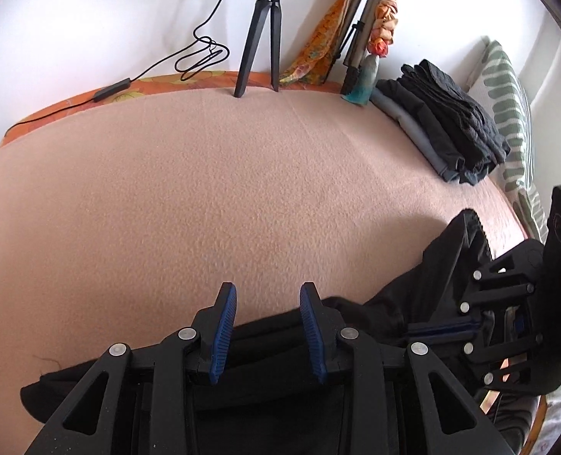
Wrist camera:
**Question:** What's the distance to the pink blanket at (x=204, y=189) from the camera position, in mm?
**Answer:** roughly 201 millimetres

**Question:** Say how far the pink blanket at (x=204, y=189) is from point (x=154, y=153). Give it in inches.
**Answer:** roughly 3.0 inches

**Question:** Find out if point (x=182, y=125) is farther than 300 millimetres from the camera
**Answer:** no

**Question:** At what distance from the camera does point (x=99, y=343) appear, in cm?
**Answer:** roughly 11.1 centimetres

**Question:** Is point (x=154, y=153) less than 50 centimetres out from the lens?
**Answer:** yes

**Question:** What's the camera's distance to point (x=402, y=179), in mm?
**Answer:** roughly 290 millimetres

